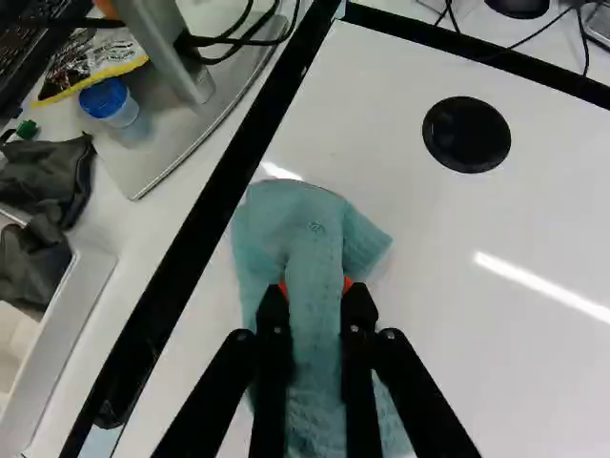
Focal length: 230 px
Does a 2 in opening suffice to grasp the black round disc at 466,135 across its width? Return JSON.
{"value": false}
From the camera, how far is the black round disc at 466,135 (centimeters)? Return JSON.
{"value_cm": 23.0}
